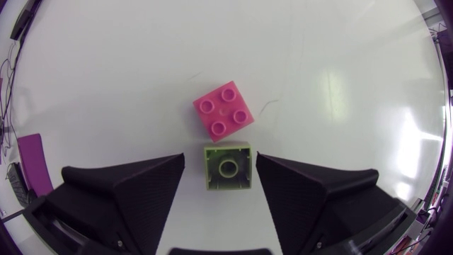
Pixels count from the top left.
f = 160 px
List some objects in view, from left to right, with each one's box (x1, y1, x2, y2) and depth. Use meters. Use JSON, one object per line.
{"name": "pink toy brick", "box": [193, 81, 254, 142], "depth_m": 0.107}
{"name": "green toy brick", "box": [204, 142, 251, 190], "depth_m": 0.108}

